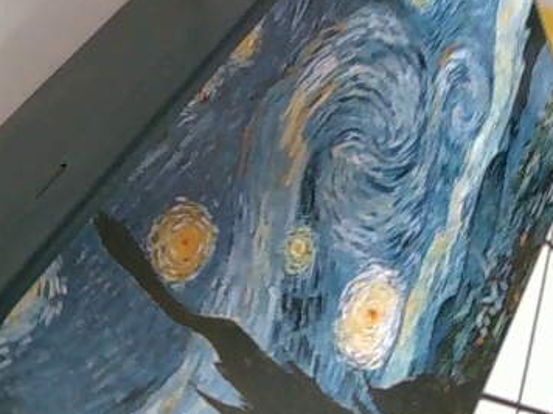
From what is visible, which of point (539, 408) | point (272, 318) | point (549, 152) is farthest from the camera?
point (539, 408)

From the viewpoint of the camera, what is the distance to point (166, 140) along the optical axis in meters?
0.099

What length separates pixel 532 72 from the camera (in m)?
0.190

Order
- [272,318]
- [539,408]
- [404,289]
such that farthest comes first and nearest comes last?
[539,408] > [404,289] > [272,318]

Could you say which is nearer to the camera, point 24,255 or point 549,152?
point 24,255

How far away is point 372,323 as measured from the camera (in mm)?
149

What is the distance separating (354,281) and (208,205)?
48 millimetres

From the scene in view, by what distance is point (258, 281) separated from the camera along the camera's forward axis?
12.0 centimetres

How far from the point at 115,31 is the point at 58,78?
0.019m

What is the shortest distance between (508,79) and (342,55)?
0.076 m

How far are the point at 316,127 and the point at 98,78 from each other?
0.048 metres

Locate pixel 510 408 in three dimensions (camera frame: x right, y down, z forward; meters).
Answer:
(0.135, 0.116, 0.366)

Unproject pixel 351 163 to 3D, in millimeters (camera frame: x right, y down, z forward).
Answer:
(16, -10, 135)

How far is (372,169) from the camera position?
14.0 cm

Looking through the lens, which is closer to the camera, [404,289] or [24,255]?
[24,255]

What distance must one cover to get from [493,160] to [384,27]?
0.065 metres

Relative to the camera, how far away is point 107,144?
0.100 m

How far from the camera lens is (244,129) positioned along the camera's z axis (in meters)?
0.111

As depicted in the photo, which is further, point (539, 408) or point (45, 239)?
point (539, 408)

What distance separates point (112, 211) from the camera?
9.4 centimetres

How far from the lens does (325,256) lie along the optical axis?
13.4 cm

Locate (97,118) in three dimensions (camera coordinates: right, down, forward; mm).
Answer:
(-33, -16, 112)

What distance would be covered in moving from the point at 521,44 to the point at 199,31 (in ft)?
0.362
